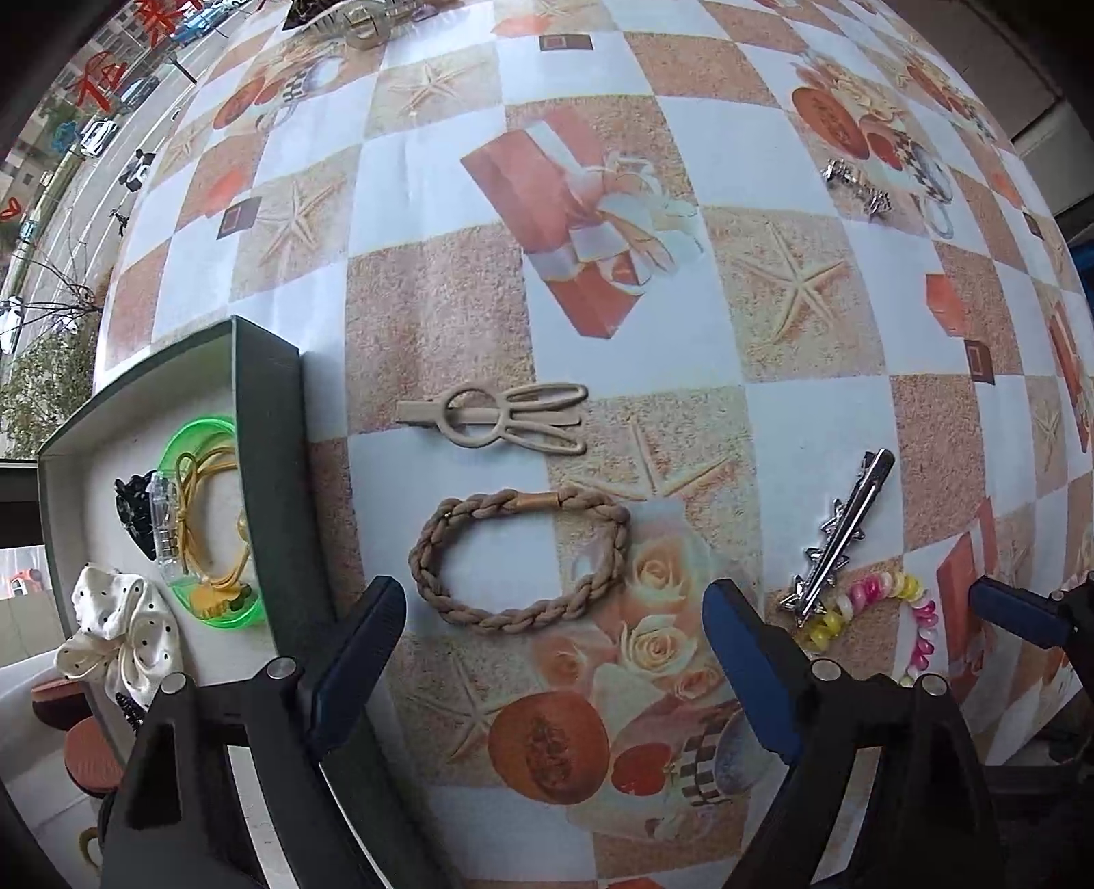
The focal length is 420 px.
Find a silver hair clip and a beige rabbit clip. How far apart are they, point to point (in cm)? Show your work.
Silver hair clip: at (841, 529), depth ≈ 11.2 cm
Beige rabbit clip: at (533, 415), depth ≈ 12.2 cm
Offset across the image ≈ 10.5 cm
Depth offset = 12.2 − 11.2 = 1.0 cm
Distance = √(offset across the image² + depth offset²) = √(10.5² + 1.0²) = 10.5 cm
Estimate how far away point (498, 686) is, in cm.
12.3
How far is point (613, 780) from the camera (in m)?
0.120
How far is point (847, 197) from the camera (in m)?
0.118
